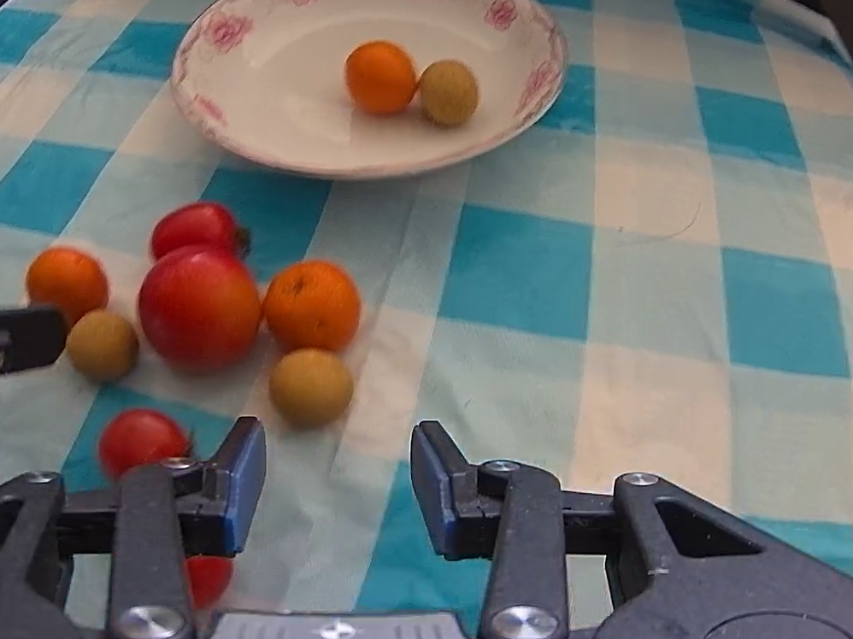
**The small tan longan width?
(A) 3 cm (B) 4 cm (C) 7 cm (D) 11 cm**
(A)

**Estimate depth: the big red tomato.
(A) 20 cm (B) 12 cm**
(A)

